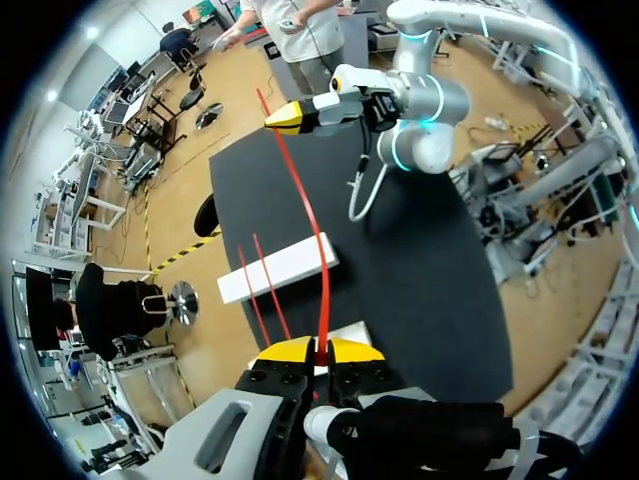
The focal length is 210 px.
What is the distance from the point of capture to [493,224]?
1.043 metres

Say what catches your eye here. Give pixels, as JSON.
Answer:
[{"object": "thin red tape", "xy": [305, 200]}]

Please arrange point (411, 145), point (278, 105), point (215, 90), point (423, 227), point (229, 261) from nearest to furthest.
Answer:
point (411, 145), point (423, 227), point (229, 261), point (278, 105), point (215, 90)

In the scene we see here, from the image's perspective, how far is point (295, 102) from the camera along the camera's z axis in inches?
8.65

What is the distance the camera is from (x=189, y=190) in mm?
1634

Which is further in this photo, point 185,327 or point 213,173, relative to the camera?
point 185,327

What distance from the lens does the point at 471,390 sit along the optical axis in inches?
15.94

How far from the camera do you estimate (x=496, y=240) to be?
102.1cm

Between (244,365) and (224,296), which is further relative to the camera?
(244,365)

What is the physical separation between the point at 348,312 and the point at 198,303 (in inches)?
57.62

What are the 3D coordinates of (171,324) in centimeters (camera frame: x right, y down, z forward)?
(-140.8, 71.0, 147.8)

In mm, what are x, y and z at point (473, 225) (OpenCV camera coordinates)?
(418, -61, 483)

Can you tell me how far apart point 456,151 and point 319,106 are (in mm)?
1631

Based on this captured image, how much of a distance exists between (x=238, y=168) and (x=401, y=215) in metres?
0.528

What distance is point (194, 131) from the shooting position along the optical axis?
177.6cm

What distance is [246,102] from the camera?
1.711m

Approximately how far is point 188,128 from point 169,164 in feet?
1.609

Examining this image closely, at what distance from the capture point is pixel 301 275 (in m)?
0.451
